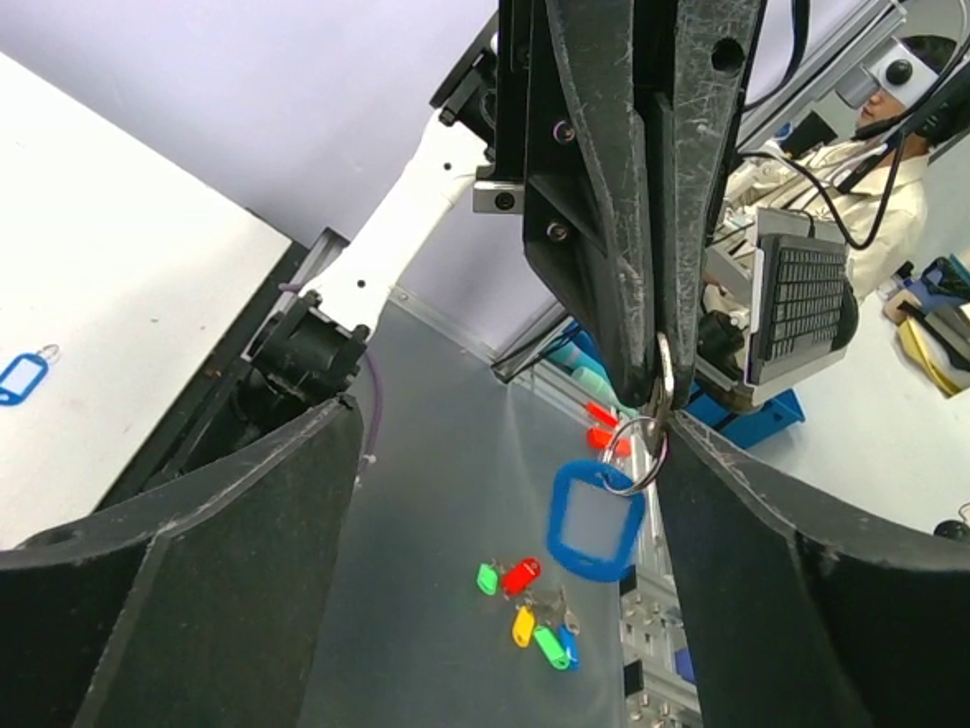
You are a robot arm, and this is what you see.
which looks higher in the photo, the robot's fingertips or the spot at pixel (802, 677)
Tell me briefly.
In the photo, the robot's fingertips appear higher than the spot at pixel (802, 677).
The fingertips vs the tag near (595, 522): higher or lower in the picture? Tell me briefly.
The fingertips are higher in the picture.
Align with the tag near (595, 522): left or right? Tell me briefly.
Right, no doubt.
